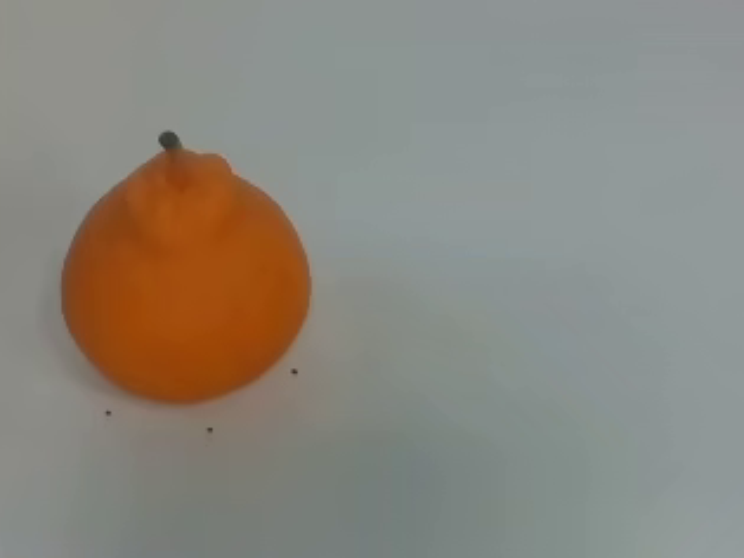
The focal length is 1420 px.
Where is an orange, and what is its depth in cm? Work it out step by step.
Location: (185, 280)
Opposite edges: (100, 372), (269, 197)
Size in pixels = √((269 − 100)² + (372 − 197)²) = 243 px
Actual size ≈ 8.1 cm
Depth = focal length × actual size / size in pixels = 1420 × 8.1 / 243 = 47.3 cm
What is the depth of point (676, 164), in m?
0.56
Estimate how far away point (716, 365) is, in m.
0.49
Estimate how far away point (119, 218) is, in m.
0.45
